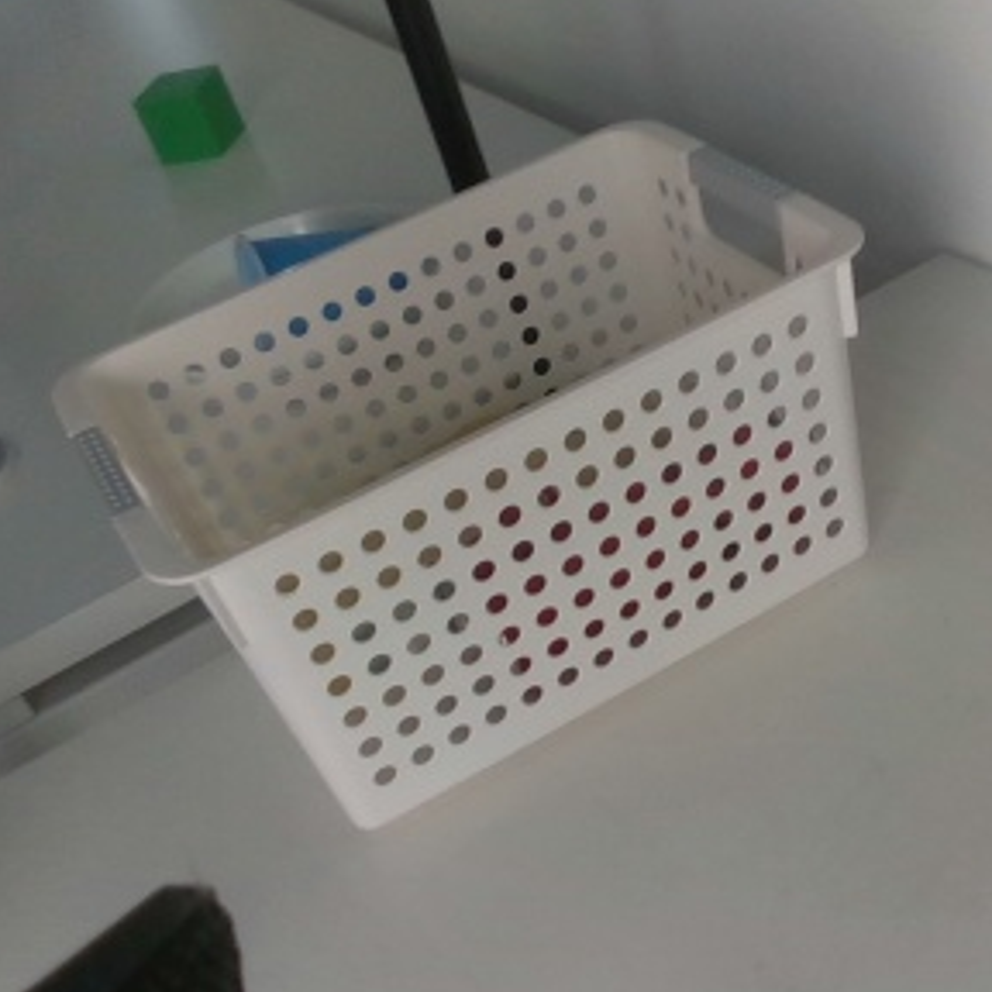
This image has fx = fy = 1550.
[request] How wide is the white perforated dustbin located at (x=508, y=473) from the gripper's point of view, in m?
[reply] The white perforated dustbin located at (x=508, y=473) measures 0.251 m across.
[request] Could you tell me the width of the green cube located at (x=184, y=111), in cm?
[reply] To grasp the green cube located at (x=184, y=111), the gripper must open about 6.9 cm.
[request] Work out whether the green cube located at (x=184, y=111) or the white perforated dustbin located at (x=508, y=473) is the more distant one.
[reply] Of the two, the green cube located at (x=184, y=111) and the white perforated dustbin located at (x=508, y=473), the farther is the green cube.
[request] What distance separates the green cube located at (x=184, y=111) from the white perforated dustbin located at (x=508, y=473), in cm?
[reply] The vector from the green cube located at (x=184, y=111) to the white perforated dustbin located at (x=508, y=473) has a length of 69.1 cm.
